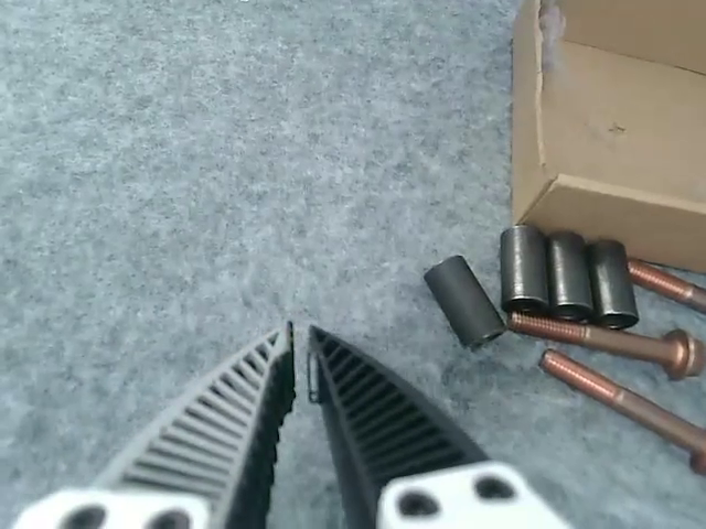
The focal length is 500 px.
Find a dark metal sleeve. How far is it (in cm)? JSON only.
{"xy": [461, 298], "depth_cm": 17.5}
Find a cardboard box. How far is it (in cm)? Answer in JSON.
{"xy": [609, 123], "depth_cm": 25.6}
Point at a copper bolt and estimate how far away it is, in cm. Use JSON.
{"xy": [677, 430], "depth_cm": 17.3}
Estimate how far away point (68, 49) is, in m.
0.22
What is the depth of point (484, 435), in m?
0.17
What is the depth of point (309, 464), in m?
0.16
